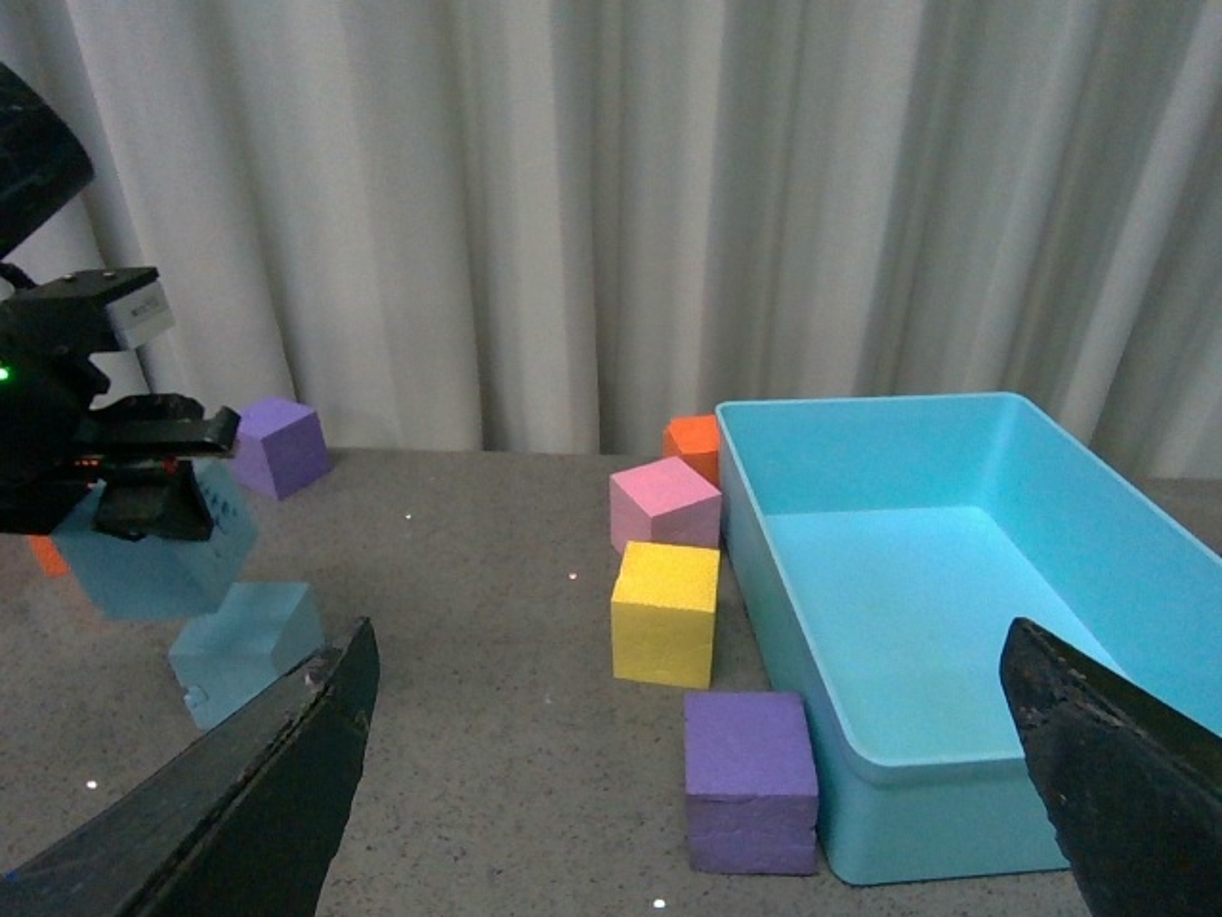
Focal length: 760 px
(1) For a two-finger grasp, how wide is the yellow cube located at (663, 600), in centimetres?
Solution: approx. 5.9 centimetres
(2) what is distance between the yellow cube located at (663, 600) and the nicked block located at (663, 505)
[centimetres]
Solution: approx. 10.1 centimetres
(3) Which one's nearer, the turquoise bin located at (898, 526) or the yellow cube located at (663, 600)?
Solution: the yellow cube
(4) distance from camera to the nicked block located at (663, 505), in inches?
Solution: approx. 20.3 inches
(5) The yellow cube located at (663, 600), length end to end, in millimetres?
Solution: approx. 83 millimetres
